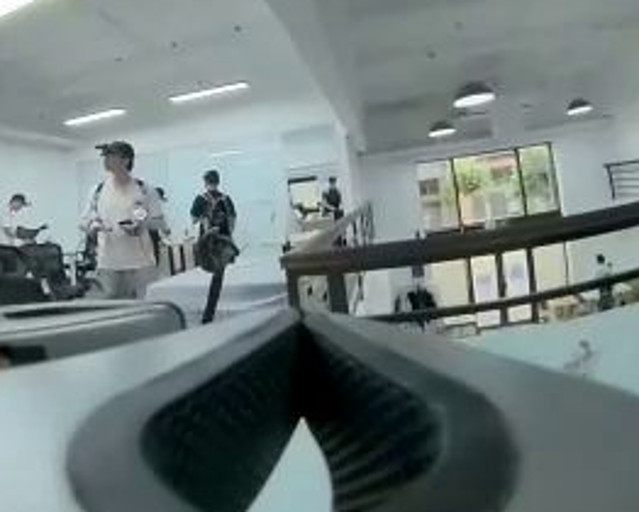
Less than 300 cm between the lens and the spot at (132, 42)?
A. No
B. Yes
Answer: A
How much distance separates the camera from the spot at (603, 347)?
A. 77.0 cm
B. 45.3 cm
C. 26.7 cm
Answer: A
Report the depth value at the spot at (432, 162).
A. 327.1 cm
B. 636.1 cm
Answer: B
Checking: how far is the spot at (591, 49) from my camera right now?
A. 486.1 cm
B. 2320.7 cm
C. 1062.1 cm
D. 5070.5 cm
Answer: A
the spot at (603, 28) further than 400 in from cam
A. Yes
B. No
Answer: B
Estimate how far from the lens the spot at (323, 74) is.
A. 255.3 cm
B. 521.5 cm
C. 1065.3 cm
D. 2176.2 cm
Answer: A
